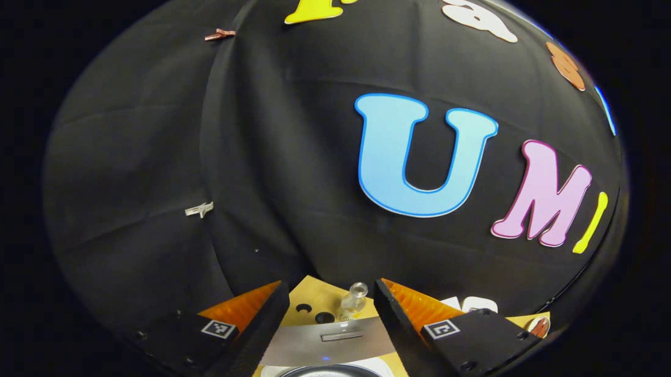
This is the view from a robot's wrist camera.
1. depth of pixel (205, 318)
approximately 6.5 centimeters
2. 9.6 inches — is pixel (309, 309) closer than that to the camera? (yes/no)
no
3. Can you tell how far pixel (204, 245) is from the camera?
approximately 59.1 centimeters
